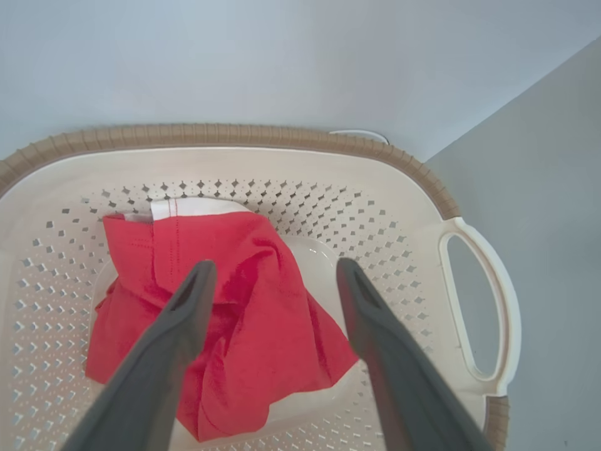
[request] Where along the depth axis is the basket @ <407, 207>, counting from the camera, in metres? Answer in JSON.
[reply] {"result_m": 0.248}
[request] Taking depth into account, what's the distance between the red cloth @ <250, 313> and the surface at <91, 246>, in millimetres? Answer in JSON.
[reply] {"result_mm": 149}
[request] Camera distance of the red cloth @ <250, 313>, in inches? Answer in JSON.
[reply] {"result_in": 8.7}
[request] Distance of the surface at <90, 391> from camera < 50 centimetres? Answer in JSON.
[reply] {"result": true}
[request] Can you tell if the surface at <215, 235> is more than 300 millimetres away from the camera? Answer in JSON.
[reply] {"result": false}
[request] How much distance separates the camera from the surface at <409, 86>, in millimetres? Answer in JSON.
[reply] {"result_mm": 198}
